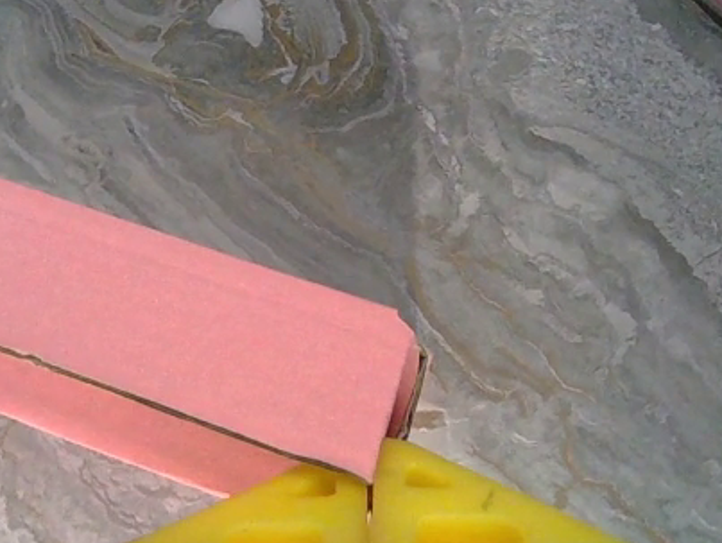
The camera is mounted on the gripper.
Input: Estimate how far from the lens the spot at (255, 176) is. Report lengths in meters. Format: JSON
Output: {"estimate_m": 0.236}
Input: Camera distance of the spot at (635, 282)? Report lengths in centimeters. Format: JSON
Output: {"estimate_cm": 22.5}
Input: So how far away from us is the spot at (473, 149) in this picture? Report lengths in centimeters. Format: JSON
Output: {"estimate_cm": 23.3}
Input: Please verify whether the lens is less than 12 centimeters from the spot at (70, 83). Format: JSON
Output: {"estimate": false}
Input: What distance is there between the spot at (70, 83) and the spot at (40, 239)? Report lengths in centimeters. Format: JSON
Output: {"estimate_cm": 17.0}
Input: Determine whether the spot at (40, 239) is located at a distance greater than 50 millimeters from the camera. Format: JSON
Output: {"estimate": true}
